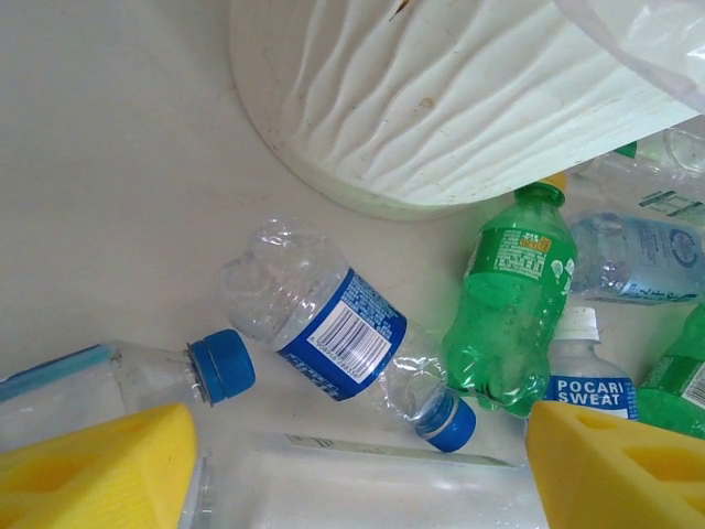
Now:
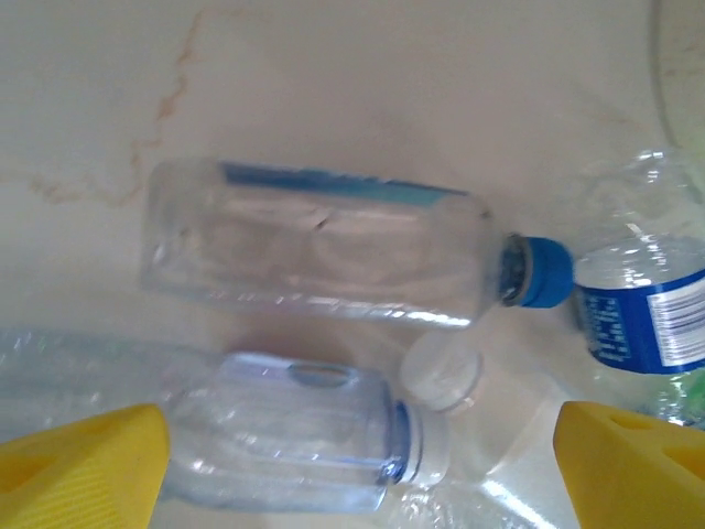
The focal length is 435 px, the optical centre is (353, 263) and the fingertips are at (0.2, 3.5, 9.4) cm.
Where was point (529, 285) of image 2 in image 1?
[207, 385]
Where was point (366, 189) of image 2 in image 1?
out of view
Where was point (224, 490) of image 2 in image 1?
out of view
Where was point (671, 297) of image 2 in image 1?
[322, 331]
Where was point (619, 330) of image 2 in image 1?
[314, 373]
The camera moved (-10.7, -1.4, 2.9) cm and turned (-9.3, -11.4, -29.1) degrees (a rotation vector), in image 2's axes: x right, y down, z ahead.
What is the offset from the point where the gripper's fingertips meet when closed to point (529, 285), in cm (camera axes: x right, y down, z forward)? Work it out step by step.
In image 1: (207, 385)
Lens distortion: small
Without the rotation = (207, 385) rotated by (9.3, 11.4, 29.1) degrees = (276, 251)
Shift in x = 276 - 529 = -253 px
Pixels from centre = 276 - 353 = -77 px
Depth = (focal length × move right - pixels from centre × move ahead) / shift = (435 × (-10.7) - (-77) × 2.9) / (-253) = (-4654.5 - (-223.3)) / (-253) = -4431.2 / (-253) = 17.5 cm
Right of the camera = (x - centre x) × depth / focal length = (529 - 353) × 17.5 / 435 = 7.1 cm
Down from the camera = (y - centre y) × depth / focal length = (285 - 263) × 17.5 / 435 = 0.9 cm
Offset = (right, down, depth) - fingertips = (7.1, 0.9, 17.5) - (0.2, 3.5, 9.4) = (6.9, -2.6, 8.1) cm
Would the fingertips close on that exact spot? no
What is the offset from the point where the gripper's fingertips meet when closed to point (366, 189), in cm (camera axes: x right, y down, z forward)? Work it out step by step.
In image 1: out of view, so can't triangulate
Depth ≈ 14.9 cm
Right of the camera = (x - centre x) × depth / focal length = (366 - 353) × 14.9 / 435 = 0.4 cm
Down from the camera = (y - centre y) × depth / focal length = (189 - 263) × 14.9 / 435 = -2.5 cm
Offset = (right, down, depth) - fingertips = (0.4, -2.5, 14.9) - (0.2, 3.5, 9.4) = (0.2, -6.0, 5.5) cm
Would the fingertips close on that exact spot? no
